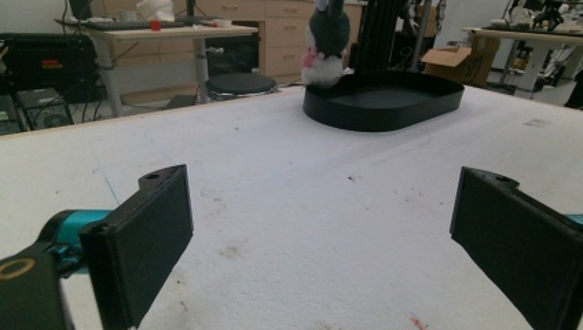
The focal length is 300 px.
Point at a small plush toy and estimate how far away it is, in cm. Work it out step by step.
Position in the image: (329, 28)
Edge pixels: (307, 39), (345, 46)
Size in the image = sqrt((345 - 307)^2 + (46 - 39)^2) = 39 px
True size ≈ 5.0 cm
Depth = focal length * true size / size in the image = 300 * 5.0 / 39 = 38.5 cm
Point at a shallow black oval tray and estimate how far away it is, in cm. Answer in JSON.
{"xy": [382, 101], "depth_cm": 48.6}
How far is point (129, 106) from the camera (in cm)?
211.9
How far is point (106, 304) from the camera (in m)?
0.059
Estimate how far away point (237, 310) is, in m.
0.147
